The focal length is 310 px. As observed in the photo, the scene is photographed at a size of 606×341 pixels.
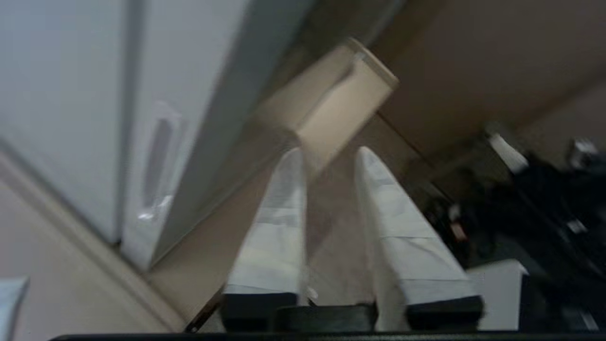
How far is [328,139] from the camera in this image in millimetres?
675

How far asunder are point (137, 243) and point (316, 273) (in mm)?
1242

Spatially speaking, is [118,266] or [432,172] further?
[432,172]

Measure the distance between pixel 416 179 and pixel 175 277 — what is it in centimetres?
170.5

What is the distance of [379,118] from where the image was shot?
6.518 feet

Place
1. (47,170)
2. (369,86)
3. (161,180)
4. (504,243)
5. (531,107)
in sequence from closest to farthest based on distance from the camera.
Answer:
(161,180) < (47,170) < (504,243) < (369,86) < (531,107)

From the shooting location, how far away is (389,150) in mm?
1987

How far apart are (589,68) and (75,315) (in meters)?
1.777

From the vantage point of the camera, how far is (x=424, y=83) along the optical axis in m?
1.633

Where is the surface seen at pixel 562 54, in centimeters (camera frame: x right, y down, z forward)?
(107.0, -49.7, 124.7)

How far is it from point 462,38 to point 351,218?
3.397 feet

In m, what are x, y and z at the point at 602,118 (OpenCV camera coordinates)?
(1.303, -0.245, 1.318)

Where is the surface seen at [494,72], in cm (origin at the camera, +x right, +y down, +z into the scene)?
(90.3, -48.2, 143.1)

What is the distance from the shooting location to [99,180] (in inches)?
11.29

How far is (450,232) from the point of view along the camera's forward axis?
716mm

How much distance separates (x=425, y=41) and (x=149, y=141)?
1589 mm

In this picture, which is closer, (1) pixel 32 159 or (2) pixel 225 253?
(1) pixel 32 159

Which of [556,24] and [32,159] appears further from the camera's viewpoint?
[556,24]

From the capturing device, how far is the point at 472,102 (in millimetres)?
1574

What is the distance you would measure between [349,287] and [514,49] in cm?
132.5

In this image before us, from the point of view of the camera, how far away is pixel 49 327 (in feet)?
1.052

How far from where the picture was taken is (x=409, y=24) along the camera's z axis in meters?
1.467

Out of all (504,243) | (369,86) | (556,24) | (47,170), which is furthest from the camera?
(556,24)
